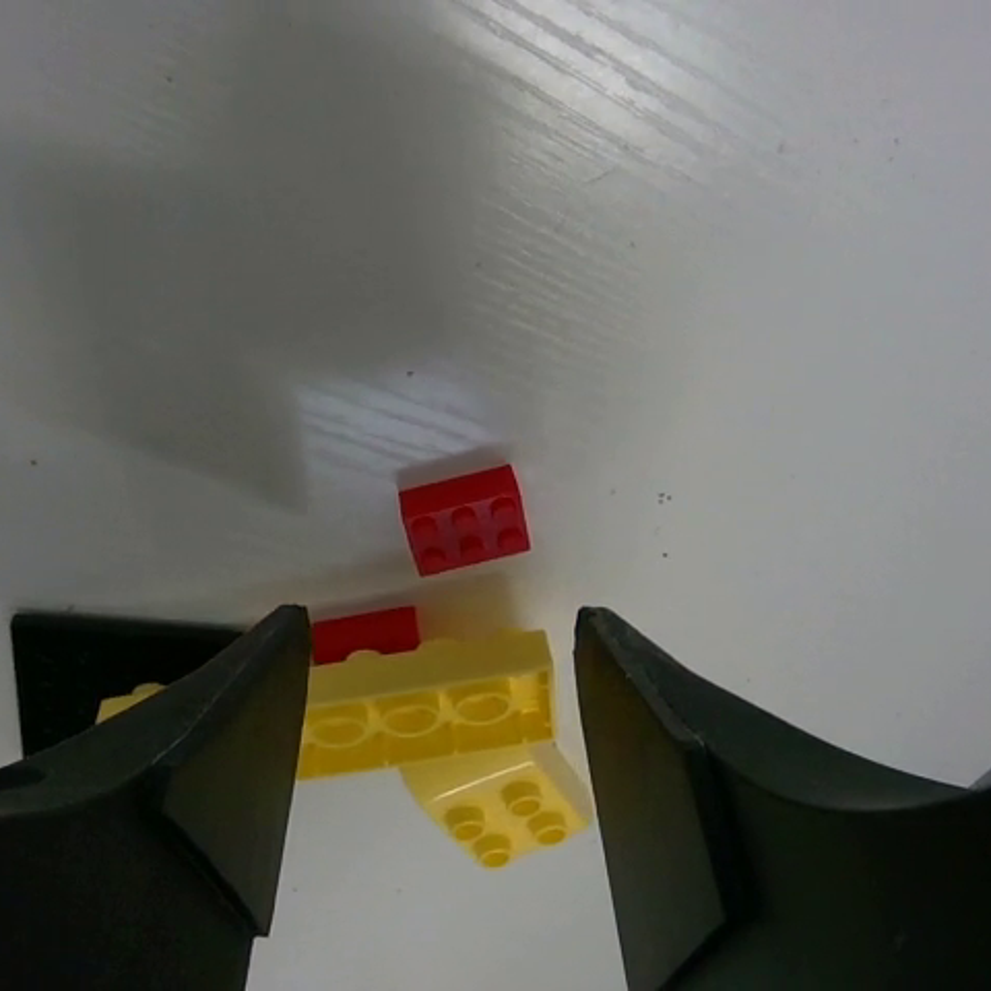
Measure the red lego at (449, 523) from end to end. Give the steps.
Real size: about 2.3 cm
Opposite edges: (408, 534), (520, 507)
Apparent size = sqrt((520 - 408)^2 + (534 - 507)^2) = 115 px
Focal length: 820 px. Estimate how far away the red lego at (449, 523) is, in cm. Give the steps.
Depth = focal length * real size / apparent size = 820 * 2.3 / 115 = 16.4 cm
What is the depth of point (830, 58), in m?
0.13
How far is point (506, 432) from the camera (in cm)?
16.0
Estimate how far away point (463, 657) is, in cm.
16.8
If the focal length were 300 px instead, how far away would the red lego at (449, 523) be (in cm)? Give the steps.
Depth = focal length * real size / apparent size = 300 * 2.3 / 115 = 6.0 cm
